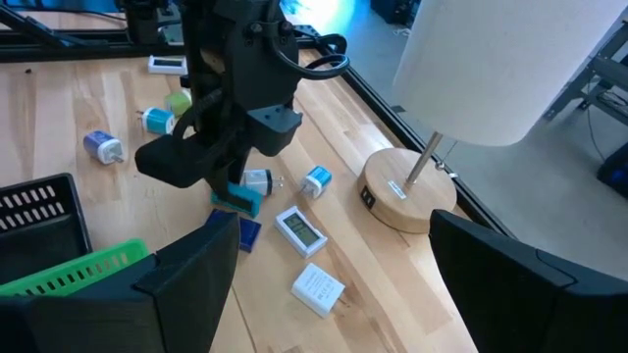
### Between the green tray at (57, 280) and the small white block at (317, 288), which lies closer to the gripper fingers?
the small white block

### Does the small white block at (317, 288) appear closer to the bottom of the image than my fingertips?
yes

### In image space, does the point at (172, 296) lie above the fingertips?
no

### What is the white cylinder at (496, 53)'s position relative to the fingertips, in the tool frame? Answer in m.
0.138m right, 0.057m up, 0.180m forward

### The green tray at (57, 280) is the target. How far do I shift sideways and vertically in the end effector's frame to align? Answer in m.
0.229m left, 0.125m down

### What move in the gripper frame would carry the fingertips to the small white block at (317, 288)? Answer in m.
0.005m left, 0.175m down, 0.177m forward

